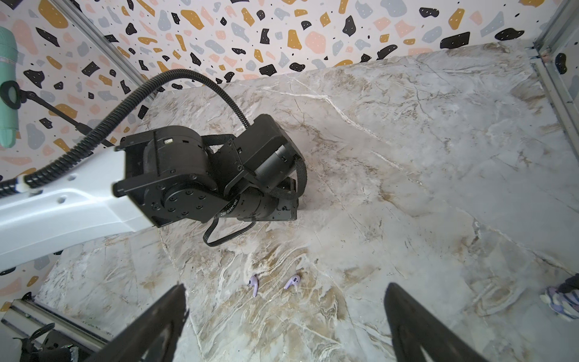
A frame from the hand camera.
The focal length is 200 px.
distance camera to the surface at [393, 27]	19.6 in
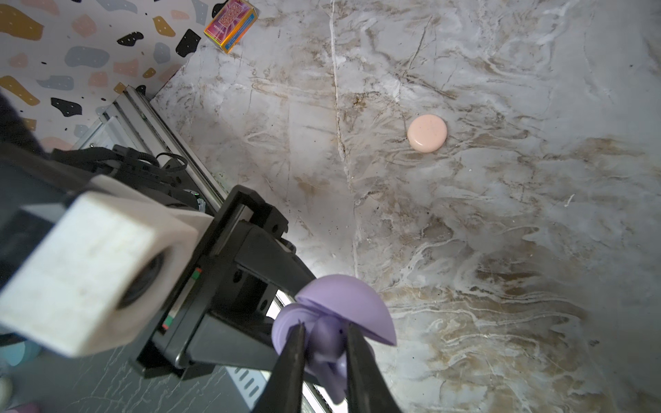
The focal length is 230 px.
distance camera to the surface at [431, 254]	11.7 in
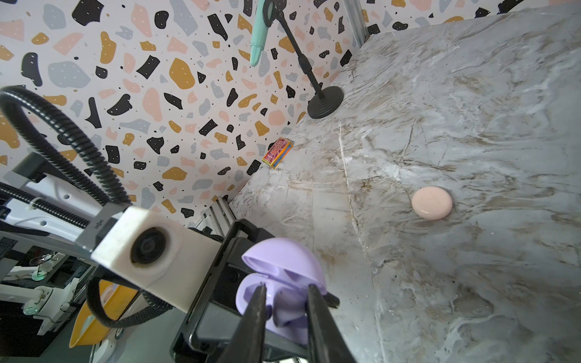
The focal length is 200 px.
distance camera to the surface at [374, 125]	18.3 in
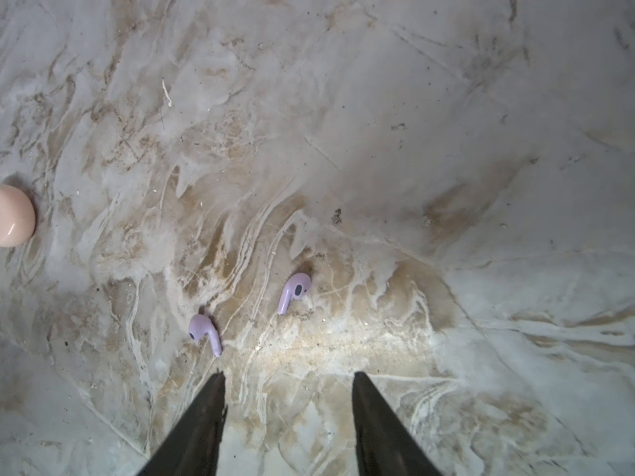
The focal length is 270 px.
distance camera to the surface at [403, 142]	6.2 in
